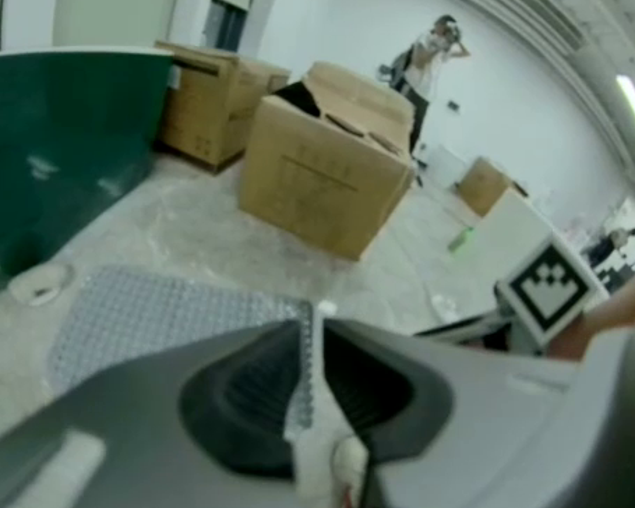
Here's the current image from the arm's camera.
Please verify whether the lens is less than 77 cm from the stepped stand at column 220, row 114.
Can't see any stepped stand.
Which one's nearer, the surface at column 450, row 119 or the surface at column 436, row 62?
surface at column 436, row 62
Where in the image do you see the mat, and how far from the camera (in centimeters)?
column 161, row 313, 46.2 cm
